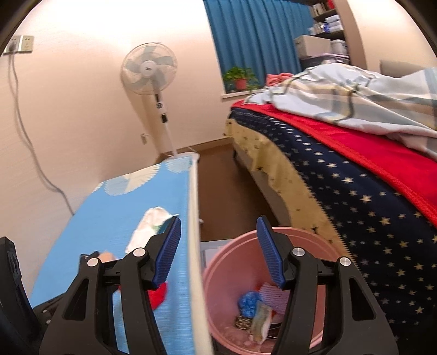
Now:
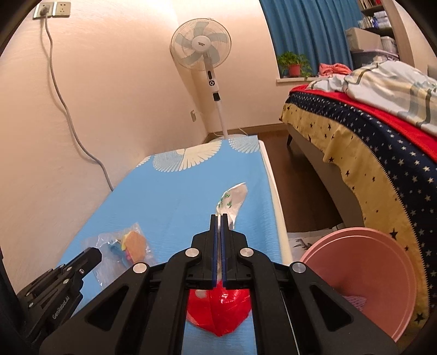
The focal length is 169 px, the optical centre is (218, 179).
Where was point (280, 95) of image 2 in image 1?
[224, 111]
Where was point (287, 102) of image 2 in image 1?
[229, 118]
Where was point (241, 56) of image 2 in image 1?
[188, 76]
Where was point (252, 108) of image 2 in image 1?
[200, 125]
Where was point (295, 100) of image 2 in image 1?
[235, 115]
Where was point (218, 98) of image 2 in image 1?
[165, 120]
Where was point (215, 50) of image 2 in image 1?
[161, 74]
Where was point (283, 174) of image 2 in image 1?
[229, 186]
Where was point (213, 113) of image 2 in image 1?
[163, 134]
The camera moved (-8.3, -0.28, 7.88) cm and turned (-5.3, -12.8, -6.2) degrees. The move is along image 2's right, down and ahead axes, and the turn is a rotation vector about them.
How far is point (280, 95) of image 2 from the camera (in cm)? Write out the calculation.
In image 1: (224, 111)
Lens distortion: too large to triangulate
Depth by eye ≈ 132.4 cm
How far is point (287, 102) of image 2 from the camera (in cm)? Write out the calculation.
In image 1: (229, 118)
Lens distortion: too large to triangulate
Depth by eye ≈ 97.2 cm
